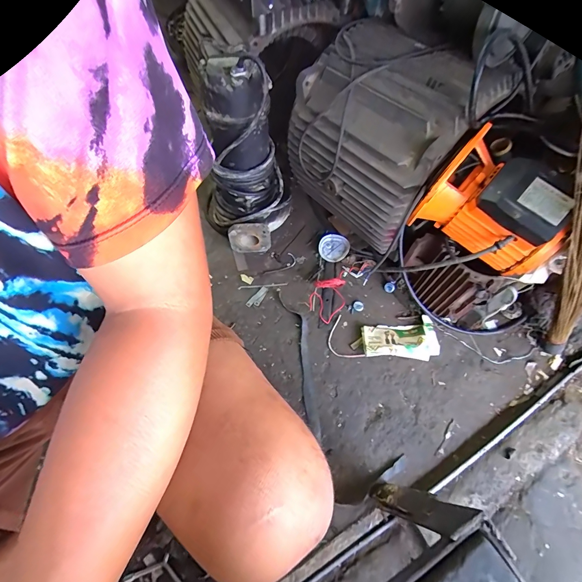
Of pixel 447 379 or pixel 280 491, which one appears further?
pixel 447 379

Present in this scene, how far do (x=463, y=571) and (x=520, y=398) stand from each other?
0.566 m

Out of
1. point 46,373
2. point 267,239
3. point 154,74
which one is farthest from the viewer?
point 267,239

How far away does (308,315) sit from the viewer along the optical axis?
82.2cm

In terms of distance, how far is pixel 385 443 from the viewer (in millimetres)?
704

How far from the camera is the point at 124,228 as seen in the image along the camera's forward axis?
183 millimetres

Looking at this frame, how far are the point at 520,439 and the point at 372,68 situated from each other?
856mm

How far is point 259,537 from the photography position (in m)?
0.204

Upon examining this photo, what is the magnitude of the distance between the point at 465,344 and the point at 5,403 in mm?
872

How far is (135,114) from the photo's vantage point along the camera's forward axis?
165mm

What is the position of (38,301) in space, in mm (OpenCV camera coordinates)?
(-178, 7, 223)

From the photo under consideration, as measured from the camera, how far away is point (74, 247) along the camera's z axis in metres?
0.186

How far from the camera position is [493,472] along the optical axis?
26.89 inches

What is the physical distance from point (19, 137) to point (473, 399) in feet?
2.866

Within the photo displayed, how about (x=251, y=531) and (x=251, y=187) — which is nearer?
(x=251, y=531)

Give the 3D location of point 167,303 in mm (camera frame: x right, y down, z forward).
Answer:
(-84, 8, 214)

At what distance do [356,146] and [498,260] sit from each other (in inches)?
13.87

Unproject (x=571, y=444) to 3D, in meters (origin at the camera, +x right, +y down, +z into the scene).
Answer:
(0.636, 0.349, 0.716)

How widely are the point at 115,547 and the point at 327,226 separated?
896 mm

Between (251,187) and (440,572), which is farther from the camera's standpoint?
(251,187)

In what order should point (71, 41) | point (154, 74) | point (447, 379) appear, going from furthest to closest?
point (447, 379) > point (154, 74) > point (71, 41)

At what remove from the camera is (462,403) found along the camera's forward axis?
73.6 cm

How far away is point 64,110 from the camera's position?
14.6 centimetres
